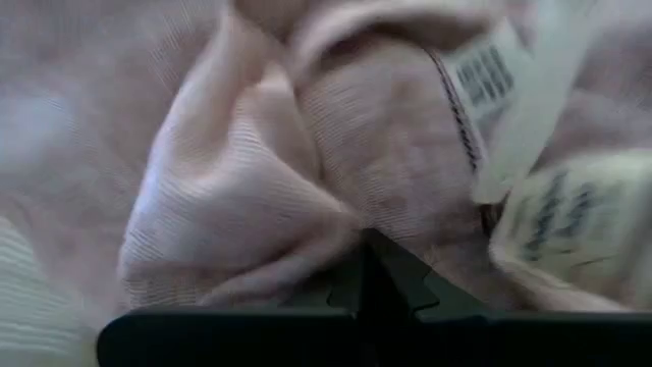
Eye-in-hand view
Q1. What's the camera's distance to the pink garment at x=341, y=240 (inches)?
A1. ~3.5 in.

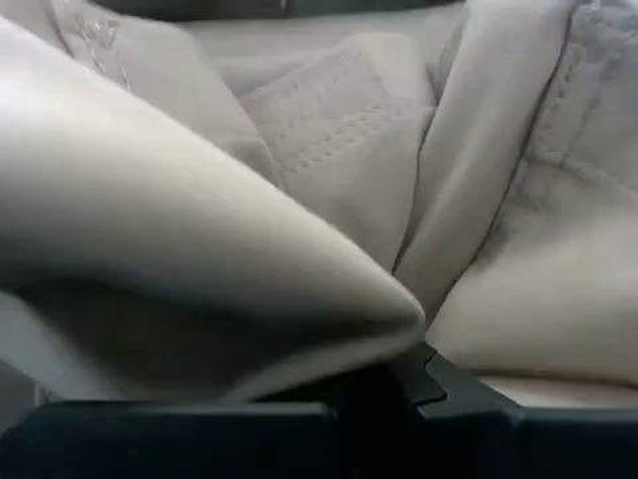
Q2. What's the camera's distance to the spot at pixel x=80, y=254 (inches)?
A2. ~2.5 in.

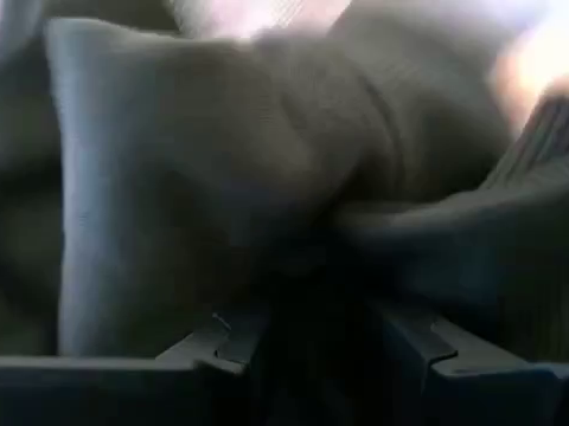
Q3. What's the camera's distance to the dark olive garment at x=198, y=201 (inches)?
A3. ~3.2 in.

